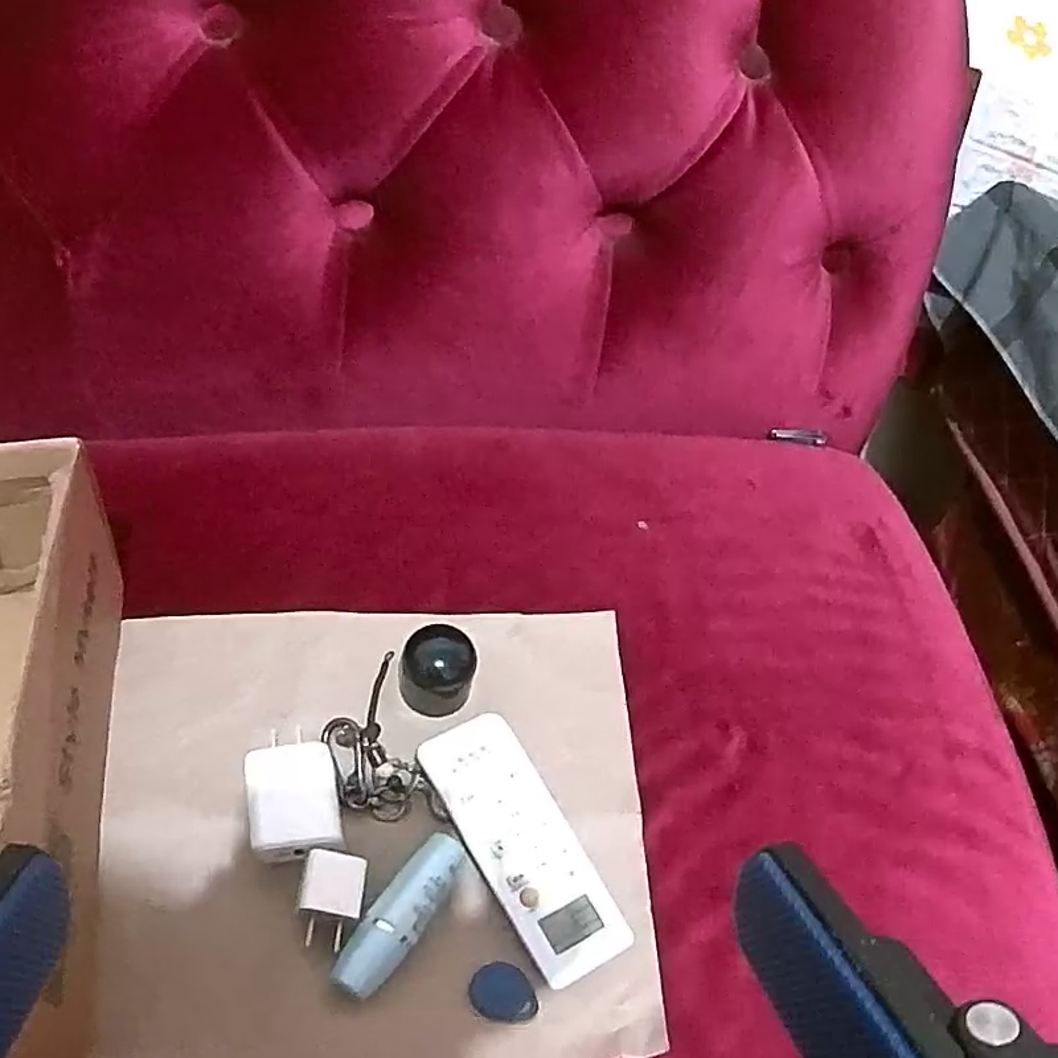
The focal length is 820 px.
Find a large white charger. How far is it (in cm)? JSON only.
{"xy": [290, 804], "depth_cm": 36.5}
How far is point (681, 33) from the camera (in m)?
0.406
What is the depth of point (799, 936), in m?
0.086
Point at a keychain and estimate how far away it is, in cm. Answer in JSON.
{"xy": [365, 757], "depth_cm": 40.2}
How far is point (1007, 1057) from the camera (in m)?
0.055
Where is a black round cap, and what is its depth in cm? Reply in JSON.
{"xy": [441, 664], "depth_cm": 39.9}
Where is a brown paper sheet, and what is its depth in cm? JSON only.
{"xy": [554, 653], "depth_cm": 44.3}
